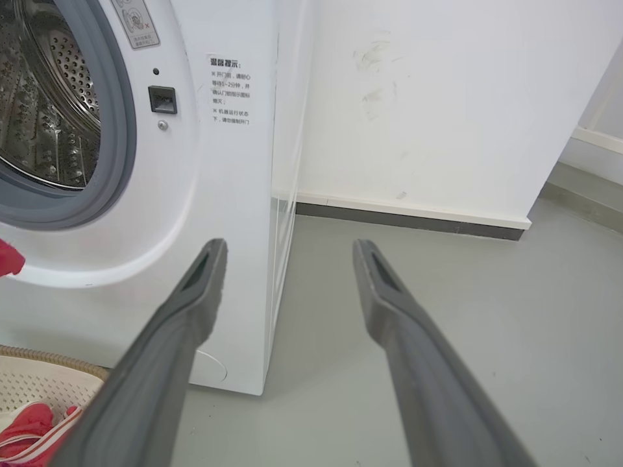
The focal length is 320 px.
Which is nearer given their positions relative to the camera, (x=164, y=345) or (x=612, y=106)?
(x=164, y=345)

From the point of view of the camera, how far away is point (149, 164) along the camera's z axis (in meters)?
0.302

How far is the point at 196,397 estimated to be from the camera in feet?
1.748

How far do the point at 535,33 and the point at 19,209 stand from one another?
3.265 feet

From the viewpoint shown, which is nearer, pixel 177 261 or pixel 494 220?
pixel 177 261

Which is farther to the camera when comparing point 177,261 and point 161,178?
point 177,261

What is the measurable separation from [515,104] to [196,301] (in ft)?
3.077

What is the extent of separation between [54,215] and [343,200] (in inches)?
29.55

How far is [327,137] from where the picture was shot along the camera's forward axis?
2.871 ft

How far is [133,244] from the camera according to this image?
0.365 m

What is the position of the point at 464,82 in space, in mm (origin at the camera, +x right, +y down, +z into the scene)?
(359, -357, 771)

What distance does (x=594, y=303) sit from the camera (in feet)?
2.684

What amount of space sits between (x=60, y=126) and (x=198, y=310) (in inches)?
24.33

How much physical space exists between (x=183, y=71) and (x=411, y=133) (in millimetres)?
714

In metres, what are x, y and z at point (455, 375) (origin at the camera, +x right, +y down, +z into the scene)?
(0.029, 0.029, 0.067)

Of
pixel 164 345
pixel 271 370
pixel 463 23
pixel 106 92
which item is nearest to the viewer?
pixel 164 345

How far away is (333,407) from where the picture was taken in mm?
552

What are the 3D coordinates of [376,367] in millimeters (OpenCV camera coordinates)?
(122, 255, 622)

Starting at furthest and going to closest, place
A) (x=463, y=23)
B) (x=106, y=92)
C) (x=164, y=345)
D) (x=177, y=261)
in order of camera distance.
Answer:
(x=463, y=23) → (x=177, y=261) → (x=106, y=92) → (x=164, y=345)

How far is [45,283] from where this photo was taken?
1.297 ft

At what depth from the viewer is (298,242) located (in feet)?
3.005

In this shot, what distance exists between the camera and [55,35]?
51.8 cm

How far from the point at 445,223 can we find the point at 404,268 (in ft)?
0.763
